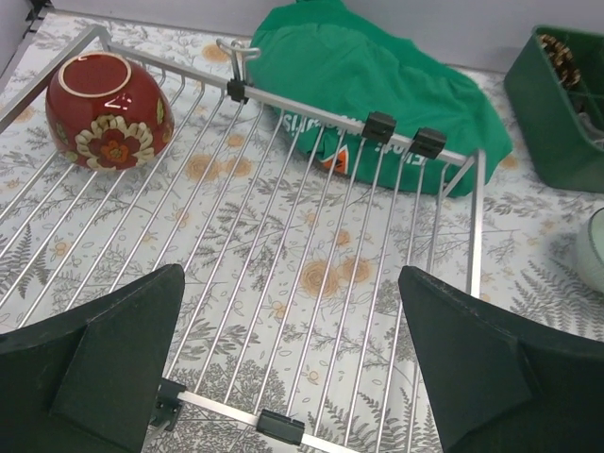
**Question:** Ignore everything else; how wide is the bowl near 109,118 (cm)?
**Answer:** About 10.4 cm

